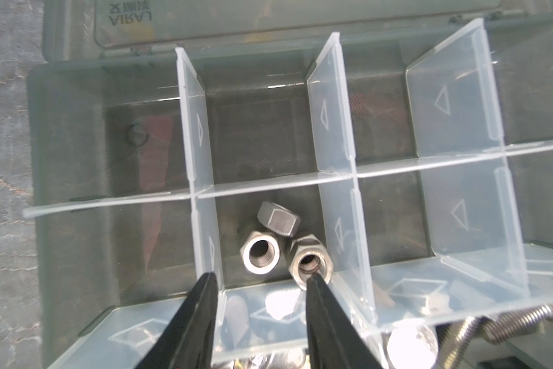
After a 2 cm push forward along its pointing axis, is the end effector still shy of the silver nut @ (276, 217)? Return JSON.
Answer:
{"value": true}
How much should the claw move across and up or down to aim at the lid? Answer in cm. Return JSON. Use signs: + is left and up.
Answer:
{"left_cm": 8, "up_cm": 10}
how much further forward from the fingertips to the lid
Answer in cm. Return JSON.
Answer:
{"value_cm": 11}
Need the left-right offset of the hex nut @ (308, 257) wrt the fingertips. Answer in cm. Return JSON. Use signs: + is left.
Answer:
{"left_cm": -3}
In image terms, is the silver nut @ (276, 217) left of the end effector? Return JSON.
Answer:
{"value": false}
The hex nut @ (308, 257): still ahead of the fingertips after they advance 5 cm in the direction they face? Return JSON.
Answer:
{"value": false}
